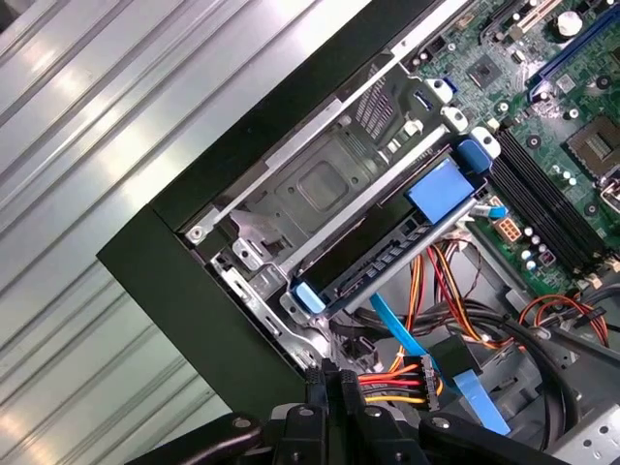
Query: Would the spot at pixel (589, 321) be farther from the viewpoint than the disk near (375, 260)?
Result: Yes
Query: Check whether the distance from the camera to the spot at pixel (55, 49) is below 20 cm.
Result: No
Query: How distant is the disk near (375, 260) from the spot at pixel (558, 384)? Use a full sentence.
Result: A string stretched from the spot at pixel (558, 384) to the disk near (375, 260) would measure 162 mm.
